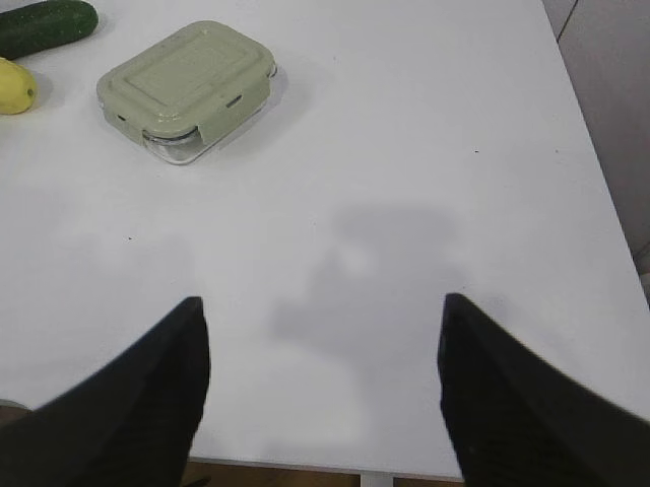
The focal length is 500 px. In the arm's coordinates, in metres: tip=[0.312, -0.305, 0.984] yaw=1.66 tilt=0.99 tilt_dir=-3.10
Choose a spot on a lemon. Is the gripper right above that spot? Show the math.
Lemon: pixel (16, 80)
Spot straight below the gripper: (291, 459)
Error right in the image ≈ -0.246 m
Error up in the image ≈ 0.306 m
Image right, in the arm's axes = (cos(yaw), sin(yaw)) = (cos(1.66), sin(1.66)) = (-0.089, 0.996)
Image up, in the arm's axes = (-sin(yaw), cos(yaw)) = (-0.996, -0.089)
Move = error right · image right + error up · image up = -0.246 · (-0.089, 0.996) + 0.306 · (-0.996, -0.089) = (-0.283, -0.272) m
Target = tip + move = (0.312, -0.305) + (-0.283, -0.272) = (0.029, -0.577) m
Distance to move = √((-0.283)² + (-0.272)²) = 0.393 m
Lined up (within 0.02 m)? 0.393 ≥ 0.02, so no
